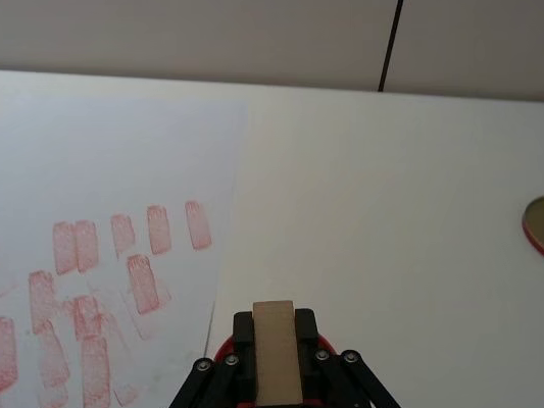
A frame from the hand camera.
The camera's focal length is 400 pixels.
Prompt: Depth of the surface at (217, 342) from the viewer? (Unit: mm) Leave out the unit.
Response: 209

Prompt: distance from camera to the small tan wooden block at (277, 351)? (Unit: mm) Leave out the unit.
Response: 155

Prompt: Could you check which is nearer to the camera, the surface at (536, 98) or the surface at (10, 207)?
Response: surface at (10, 207)

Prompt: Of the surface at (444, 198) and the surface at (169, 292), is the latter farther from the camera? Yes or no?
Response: No

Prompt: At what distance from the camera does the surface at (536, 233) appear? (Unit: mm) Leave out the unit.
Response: 264

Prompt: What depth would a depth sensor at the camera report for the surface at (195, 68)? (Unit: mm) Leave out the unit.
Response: 379

